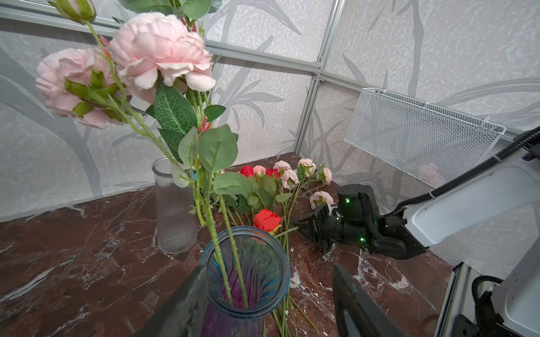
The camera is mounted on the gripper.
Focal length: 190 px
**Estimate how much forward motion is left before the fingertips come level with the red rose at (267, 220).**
~32.4 cm

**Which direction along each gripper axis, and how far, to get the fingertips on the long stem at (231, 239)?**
4.5 cm to the left; 9.4 cm down; 11.4 cm forward

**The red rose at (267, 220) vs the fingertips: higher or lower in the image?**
higher

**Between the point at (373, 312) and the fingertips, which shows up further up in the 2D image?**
the fingertips

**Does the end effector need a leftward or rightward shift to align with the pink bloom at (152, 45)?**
left

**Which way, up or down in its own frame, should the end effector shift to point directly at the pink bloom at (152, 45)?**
up

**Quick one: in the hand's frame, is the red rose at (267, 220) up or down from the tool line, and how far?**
24.9 cm down

